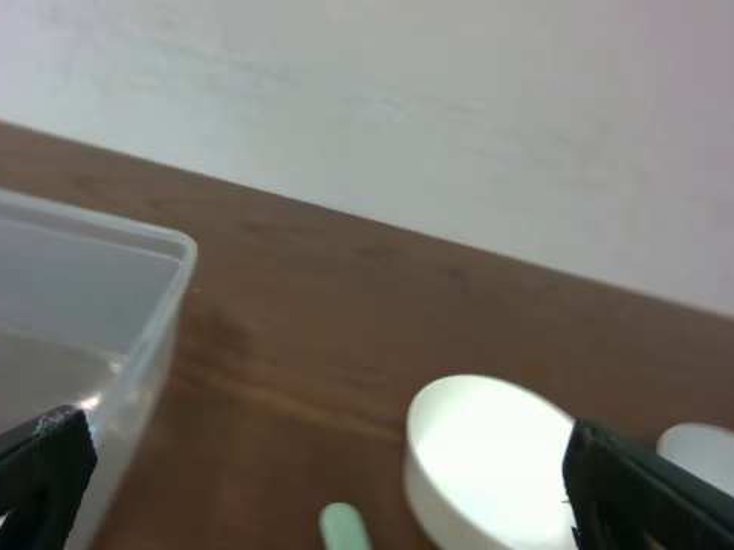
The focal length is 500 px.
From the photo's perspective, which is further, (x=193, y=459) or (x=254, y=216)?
(x=254, y=216)

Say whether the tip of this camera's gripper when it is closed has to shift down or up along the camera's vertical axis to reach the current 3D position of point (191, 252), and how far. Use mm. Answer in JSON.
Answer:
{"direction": "up", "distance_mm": 47}

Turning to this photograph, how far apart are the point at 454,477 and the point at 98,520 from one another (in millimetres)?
198

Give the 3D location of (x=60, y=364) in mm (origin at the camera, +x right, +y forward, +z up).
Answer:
(-193, 294, -56)

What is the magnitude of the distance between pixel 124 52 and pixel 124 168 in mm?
135

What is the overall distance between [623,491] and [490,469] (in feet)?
0.844

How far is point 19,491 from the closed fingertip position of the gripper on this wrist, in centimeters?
5.0

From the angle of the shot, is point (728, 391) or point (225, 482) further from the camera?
point (728, 391)

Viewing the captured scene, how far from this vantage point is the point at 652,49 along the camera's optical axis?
519mm

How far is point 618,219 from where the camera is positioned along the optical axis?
23.77 inches

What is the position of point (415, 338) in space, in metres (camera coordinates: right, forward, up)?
(0.039, 0.428, -0.054)

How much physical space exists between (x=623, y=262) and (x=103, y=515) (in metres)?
0.606

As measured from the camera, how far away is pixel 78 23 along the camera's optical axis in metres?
0.539

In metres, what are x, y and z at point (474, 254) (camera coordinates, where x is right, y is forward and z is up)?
(0.128, 0.612, 0.025)

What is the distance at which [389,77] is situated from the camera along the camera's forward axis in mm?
545

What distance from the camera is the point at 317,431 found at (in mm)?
311

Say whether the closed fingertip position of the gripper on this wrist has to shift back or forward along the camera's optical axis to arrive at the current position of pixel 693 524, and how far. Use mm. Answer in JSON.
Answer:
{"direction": "back", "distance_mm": 27}

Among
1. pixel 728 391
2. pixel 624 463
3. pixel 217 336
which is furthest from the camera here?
pixel 728 391

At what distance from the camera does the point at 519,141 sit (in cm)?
56.9

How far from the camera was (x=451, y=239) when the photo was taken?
630 millimetres

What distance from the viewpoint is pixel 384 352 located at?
1.310 ft

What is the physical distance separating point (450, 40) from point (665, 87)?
0.226 metres

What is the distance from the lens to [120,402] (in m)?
0.174

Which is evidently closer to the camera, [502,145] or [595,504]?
[595,504]

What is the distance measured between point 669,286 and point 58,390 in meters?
0.660

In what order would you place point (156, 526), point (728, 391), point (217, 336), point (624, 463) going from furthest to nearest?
point (728, 391)
point (217, 336)
point (156, 526)
point (624, 463)

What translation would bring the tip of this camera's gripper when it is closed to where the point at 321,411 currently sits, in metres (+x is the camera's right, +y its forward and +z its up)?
(-0.021, 0.231, -0.056)
